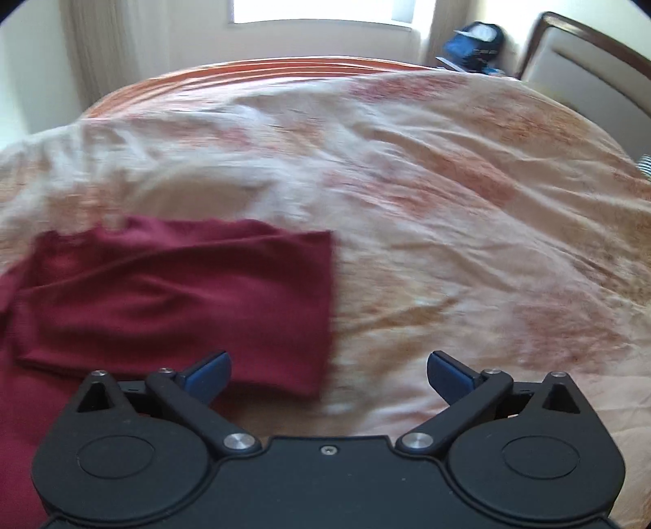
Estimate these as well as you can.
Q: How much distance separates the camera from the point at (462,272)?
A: ~27.3 centimeters.
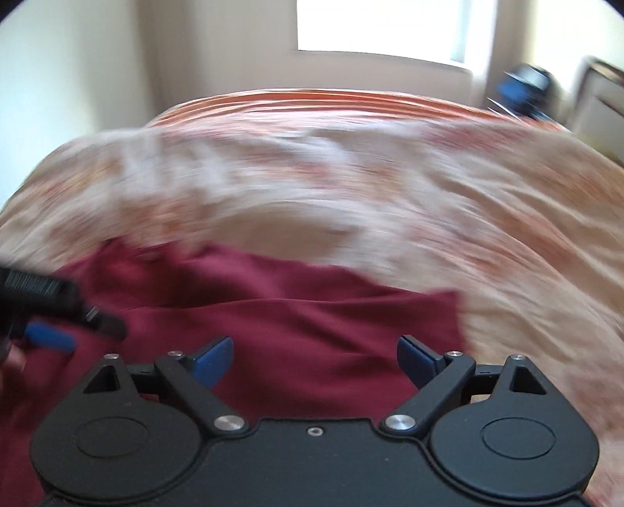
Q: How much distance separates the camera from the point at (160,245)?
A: ~31.8 centimeters.
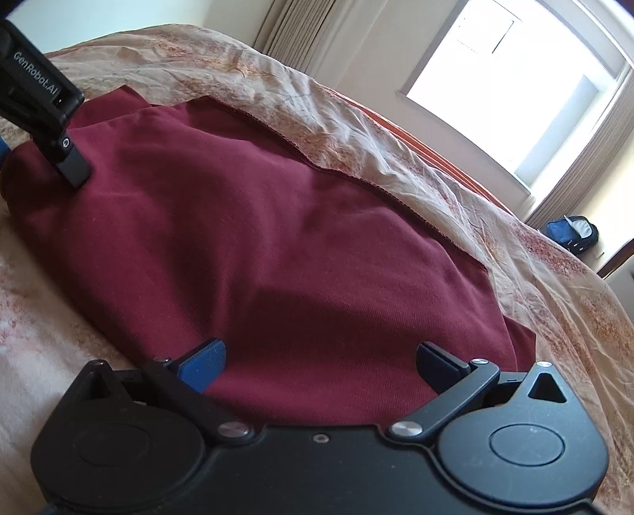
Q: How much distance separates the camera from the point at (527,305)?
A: ~38.5 centimeters.
